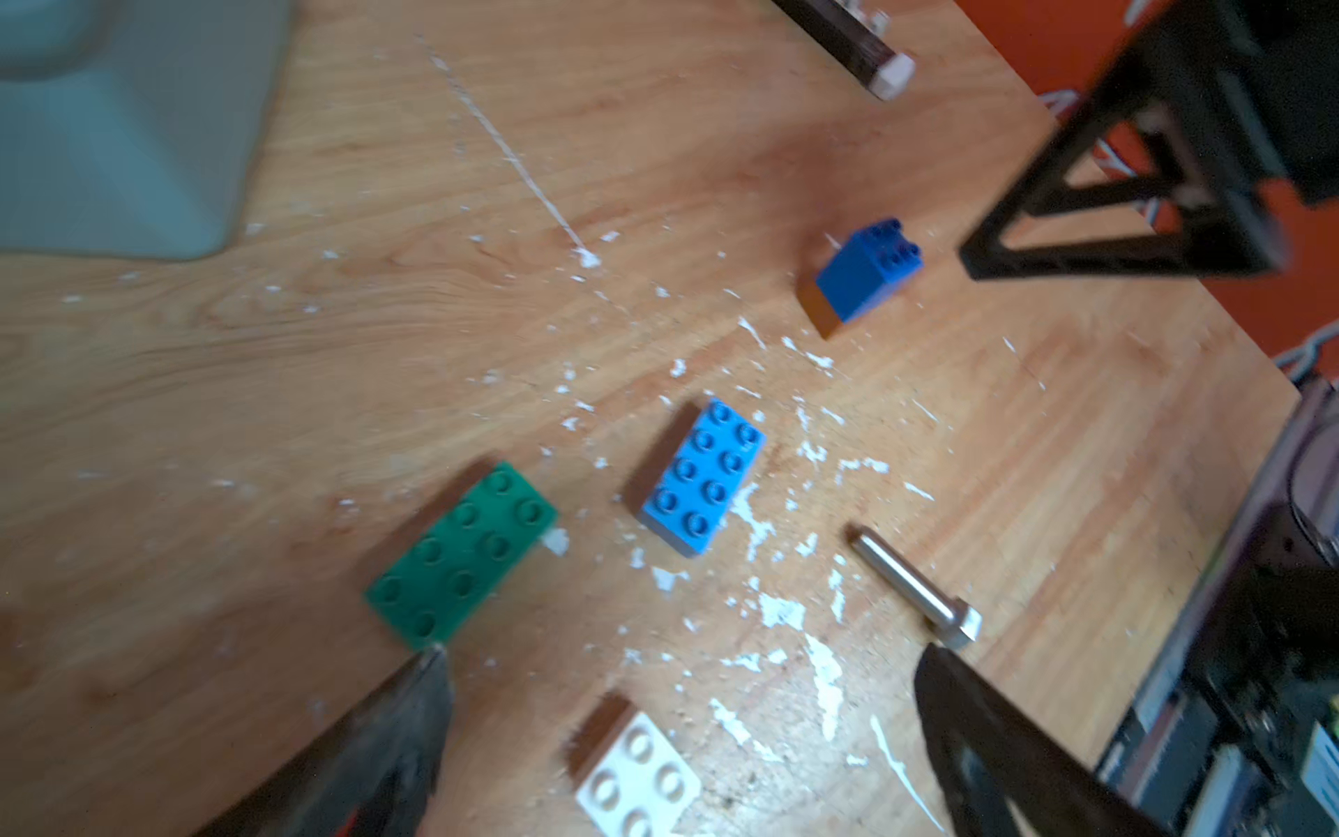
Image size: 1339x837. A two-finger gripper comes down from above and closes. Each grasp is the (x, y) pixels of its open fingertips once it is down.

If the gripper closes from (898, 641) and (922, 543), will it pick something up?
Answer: Yes

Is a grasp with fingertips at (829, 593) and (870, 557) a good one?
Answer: No

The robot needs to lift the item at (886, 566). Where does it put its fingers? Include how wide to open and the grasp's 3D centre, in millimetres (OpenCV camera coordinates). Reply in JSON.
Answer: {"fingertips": [[887, 610], [918, 556]], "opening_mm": 35, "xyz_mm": [114, 84, 236]}

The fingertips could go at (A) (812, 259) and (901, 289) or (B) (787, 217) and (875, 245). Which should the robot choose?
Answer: A

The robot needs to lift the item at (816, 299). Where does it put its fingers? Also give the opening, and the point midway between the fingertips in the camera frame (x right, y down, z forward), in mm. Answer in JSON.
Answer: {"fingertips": [[831, 235], [889, 333]], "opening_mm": 65, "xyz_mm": [103, -65, 267]}

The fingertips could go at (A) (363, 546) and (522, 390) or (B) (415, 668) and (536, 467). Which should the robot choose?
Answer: B

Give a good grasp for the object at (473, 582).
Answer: [[424, 507], [521, 605]]

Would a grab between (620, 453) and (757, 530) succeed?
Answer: Yes

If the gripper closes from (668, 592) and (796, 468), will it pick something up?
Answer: No

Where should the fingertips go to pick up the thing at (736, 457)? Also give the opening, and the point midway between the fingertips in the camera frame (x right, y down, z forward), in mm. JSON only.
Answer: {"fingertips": [[653, 443], [743, 513]], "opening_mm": 53, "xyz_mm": [10, 33, 225]}

